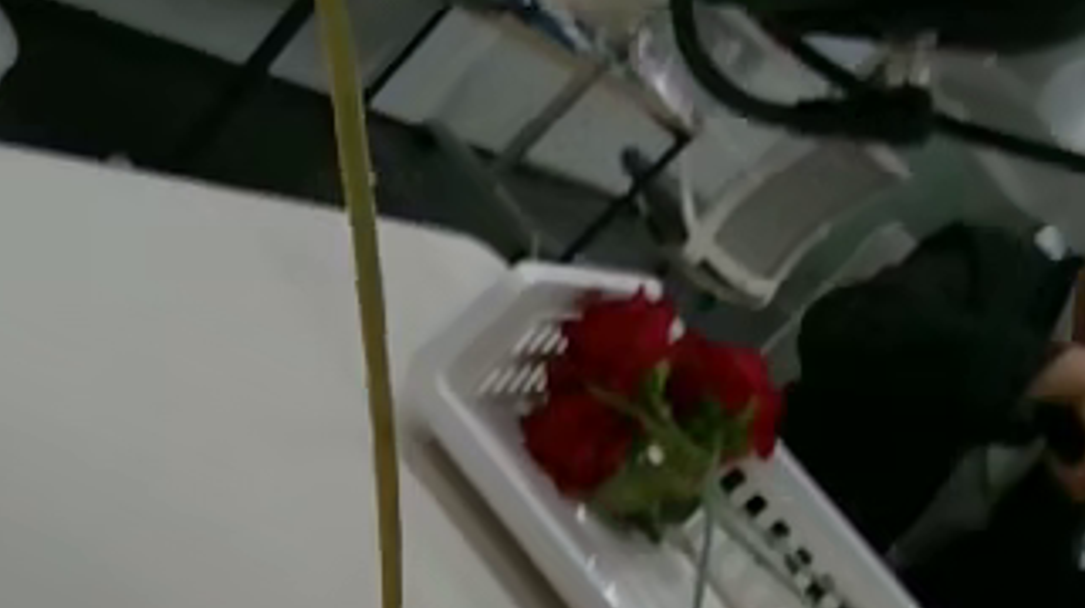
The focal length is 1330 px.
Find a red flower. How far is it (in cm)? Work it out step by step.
Location: (579, 447)
Endpoints: (545, 405), (615, 474)
Apparent span = √((615 − 545)² + (474 − 405)²) = 98 px
Real span ≈ 6.4 cm
Distance = focal length × real span ÷ apparent span = 1330 × 6.4 ÷ 98 = 86.9 cm
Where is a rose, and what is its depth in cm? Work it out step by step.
Location: (697, 380)
Endpoints: (669, 381), (777, 408)
Apparent span = √((777 − 669)² + (408 − 381)²) = 111 px
Real span ≈ 7.8 cm
Distance = focal length × real span ÷ apparent span = 1330 × 7.8 ÷ 111 = 93.5 cm
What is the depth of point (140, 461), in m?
0.590
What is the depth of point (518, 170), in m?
4.185
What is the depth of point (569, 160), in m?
4.283
